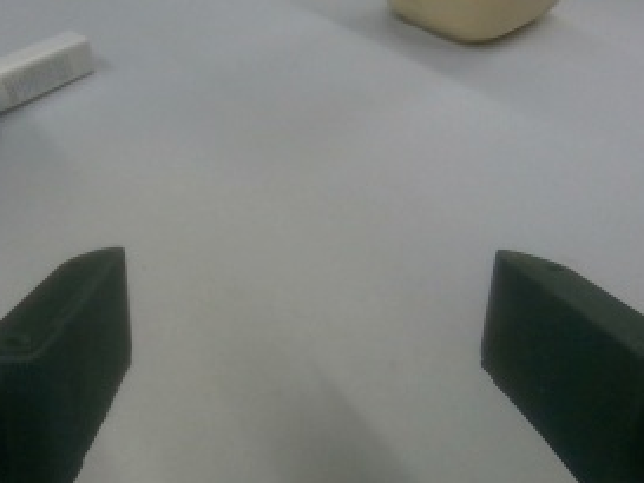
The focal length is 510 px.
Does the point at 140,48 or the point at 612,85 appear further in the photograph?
the point at 140,48

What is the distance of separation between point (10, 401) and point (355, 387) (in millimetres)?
107

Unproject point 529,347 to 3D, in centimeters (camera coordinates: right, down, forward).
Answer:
(3.5, 1.8, 9.1)

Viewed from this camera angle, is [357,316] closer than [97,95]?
Yes

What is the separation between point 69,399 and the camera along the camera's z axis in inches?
2.68

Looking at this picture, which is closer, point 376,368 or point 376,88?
point 376,368

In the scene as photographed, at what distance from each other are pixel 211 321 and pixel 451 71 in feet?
0.634

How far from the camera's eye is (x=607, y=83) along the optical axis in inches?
10.77

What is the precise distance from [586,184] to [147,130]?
19.3 cm

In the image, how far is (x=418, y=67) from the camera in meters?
0.284

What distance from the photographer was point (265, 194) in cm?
21.1

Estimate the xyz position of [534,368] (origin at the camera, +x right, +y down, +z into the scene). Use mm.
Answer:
(35, 21, 90)

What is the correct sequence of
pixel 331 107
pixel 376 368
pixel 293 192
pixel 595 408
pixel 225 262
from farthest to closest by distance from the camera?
pixel 331 107 > pixel 293 192 > pixel 225 262 > pixel 376 368 > pixel 595 408

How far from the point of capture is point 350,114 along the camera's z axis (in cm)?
25.2

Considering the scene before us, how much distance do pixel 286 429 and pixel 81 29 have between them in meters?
0.297

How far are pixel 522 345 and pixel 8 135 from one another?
0.811ft

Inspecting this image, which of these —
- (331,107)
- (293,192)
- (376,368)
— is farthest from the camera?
(331,107)

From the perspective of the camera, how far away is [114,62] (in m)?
0.288

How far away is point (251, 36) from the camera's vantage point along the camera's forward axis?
310 mm

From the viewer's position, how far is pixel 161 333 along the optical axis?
6.39 inches

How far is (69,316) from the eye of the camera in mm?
69

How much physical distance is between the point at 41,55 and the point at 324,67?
0.152 meters

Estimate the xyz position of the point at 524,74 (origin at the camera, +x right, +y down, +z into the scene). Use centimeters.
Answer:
(10.4, -8.7, 27.9)
